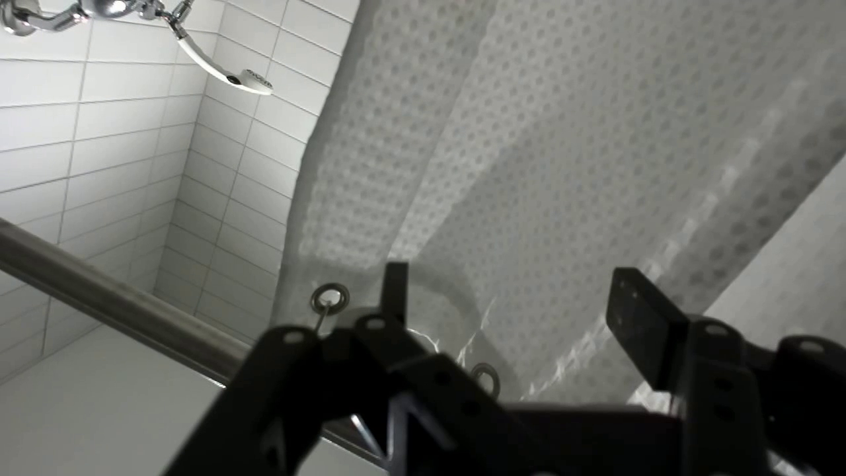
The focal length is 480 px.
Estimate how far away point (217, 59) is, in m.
1.156
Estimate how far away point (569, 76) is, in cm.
22.5
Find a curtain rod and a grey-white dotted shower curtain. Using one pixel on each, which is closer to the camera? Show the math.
Curtain rod: pixel (119, 298), depth ≈ 27.7 cm
Grey-white dotted shower curtain: pixel (529, 171), depth ≈ 24.0 cm
Compare the depths: 24.0 < 27.7
Answer: grey-white dotted shower curtain
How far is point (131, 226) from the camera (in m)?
1.170
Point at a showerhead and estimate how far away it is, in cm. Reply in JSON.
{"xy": [255, 80], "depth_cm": 99.6}
